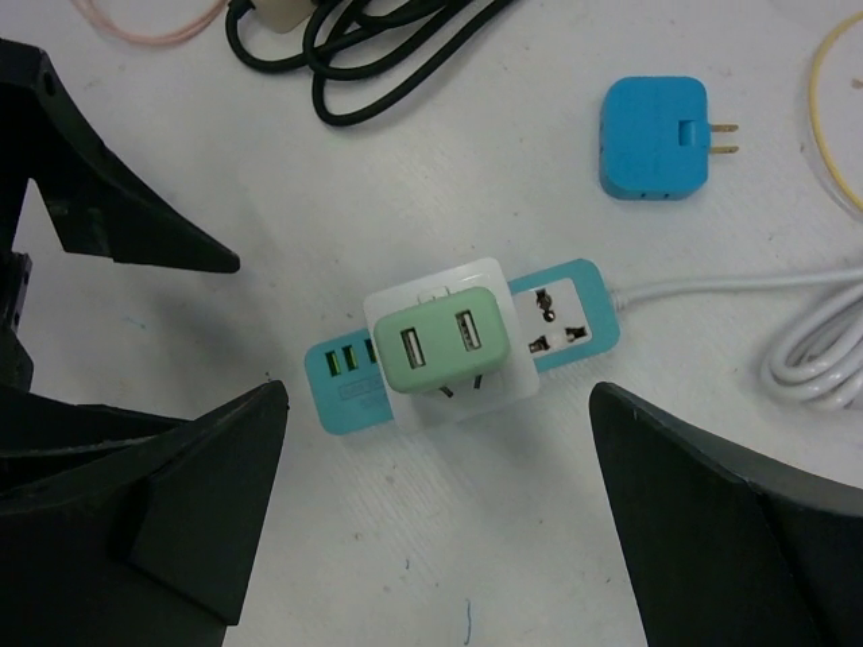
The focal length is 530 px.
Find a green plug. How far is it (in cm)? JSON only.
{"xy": [448, 340], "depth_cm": 16.5}
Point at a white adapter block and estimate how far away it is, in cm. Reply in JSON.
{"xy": [514, 383], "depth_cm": 22.5}
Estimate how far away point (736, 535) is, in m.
0.076
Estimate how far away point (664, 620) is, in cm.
10.1
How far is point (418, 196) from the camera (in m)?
0.307
